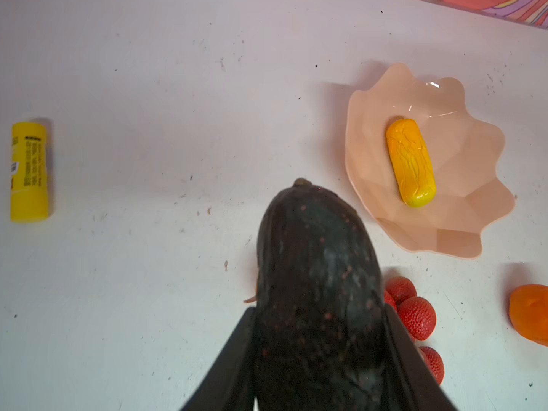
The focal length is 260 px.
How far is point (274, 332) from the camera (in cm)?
7.3
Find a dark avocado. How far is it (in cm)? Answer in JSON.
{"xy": [314, 270], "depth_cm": 7.4}
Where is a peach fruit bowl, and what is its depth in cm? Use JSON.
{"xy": [457, 175], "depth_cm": 38.8}
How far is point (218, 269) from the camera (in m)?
0.296
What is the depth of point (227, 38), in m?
0.386
